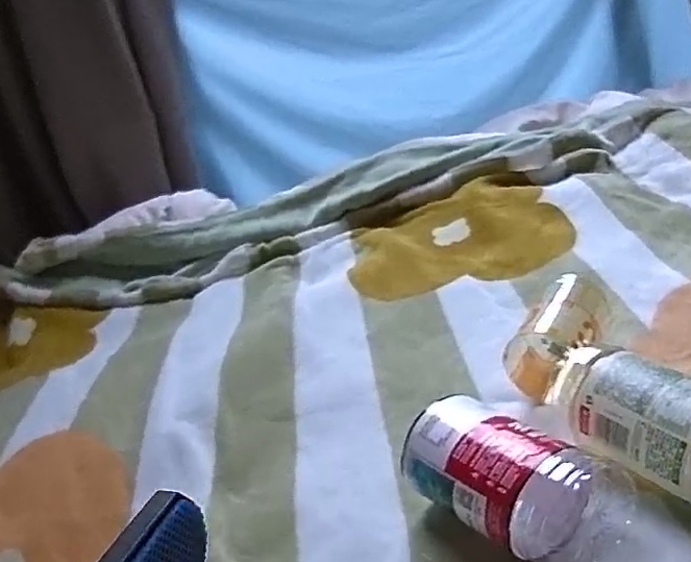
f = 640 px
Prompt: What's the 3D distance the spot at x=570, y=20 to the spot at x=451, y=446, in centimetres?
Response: 111.4 centimetres

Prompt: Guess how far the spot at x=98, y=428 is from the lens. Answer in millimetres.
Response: 498 millimetres

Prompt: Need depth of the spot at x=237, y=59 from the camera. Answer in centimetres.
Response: 115.7 centimetres

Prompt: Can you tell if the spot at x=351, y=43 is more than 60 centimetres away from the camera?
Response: Yep

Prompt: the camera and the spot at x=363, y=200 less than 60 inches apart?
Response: Yep

